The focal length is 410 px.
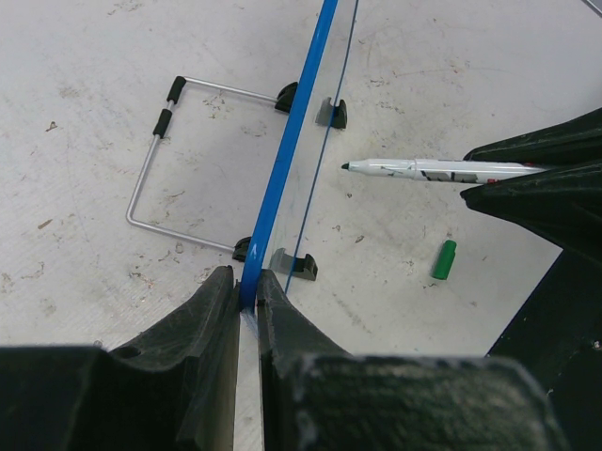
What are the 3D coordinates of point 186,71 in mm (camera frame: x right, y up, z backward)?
(-115, 154, -399)

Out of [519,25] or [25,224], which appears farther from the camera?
[519,25]

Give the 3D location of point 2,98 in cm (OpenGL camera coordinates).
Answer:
(-26.8, 11.5, -33.8)

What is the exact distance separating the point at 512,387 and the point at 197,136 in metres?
0.38

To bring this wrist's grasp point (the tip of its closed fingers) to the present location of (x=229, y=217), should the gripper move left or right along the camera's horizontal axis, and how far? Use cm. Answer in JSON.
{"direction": "left", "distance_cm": 4.5}

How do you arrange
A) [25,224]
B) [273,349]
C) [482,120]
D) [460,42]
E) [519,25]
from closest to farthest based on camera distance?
[273,349] → [25,224] → [482,120] → [460,42] → [519,25]

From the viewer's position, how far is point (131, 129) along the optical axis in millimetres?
363

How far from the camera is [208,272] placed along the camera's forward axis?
1.120 ft

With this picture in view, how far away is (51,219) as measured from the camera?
0.32 m

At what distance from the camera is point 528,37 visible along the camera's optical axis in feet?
1.80

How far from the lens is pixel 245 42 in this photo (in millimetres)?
429

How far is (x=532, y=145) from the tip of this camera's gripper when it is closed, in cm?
13.8

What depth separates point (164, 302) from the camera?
32.4 centimetres

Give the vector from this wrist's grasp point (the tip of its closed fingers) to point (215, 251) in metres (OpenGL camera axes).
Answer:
(-0.054, -0.004, -0.201)

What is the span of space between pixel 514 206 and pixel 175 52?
0.35 m

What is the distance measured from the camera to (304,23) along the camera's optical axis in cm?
45.8

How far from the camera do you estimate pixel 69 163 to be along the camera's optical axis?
0.34 m

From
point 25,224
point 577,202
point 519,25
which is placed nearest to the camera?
point 577,202

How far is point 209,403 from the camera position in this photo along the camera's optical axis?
0.217ft

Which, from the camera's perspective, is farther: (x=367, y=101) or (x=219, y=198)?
(x=367, y=101)

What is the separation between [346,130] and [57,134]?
276 millimetres

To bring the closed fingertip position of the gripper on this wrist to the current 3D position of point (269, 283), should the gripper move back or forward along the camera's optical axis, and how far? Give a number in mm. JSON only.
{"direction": "back", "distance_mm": 27}

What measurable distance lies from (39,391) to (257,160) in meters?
0.37

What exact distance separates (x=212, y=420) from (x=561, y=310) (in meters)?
0.45

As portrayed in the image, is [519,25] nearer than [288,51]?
No

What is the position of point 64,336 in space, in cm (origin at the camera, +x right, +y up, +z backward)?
(-18.2, -8.6, -29.5)

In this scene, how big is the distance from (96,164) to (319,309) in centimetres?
23.4
